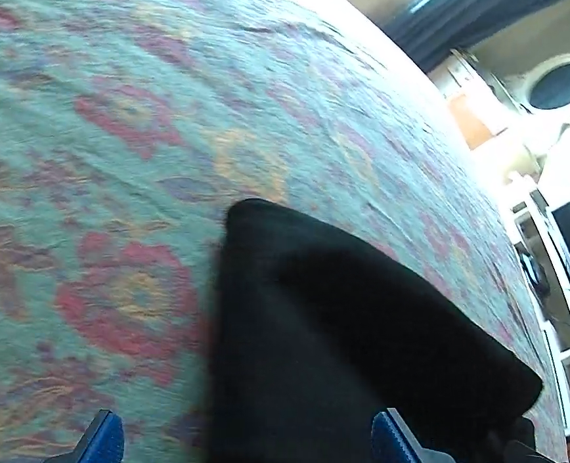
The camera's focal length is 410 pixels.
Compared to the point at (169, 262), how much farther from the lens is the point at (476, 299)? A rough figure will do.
It's 35cm farther away.
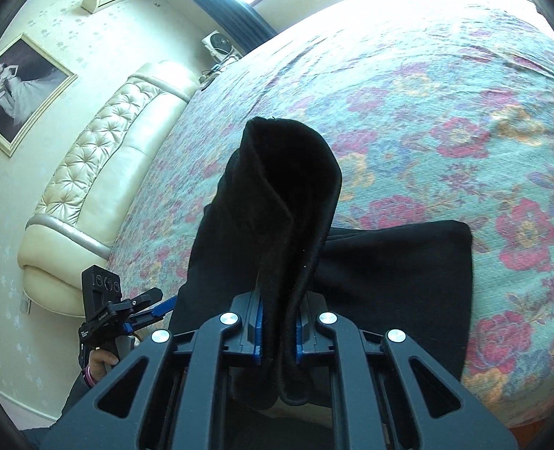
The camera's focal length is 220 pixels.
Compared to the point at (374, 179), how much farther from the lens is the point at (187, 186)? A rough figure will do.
It's 37cm farther away.
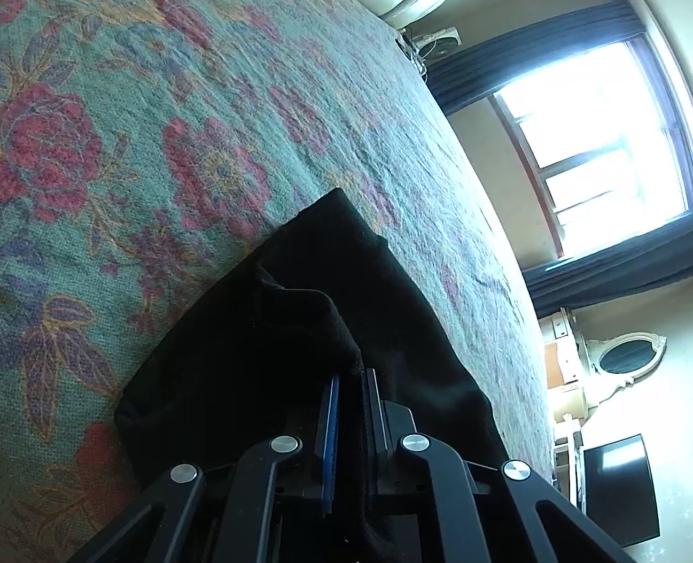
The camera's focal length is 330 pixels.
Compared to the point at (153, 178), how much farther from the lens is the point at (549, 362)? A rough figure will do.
It's 236cm farther away.
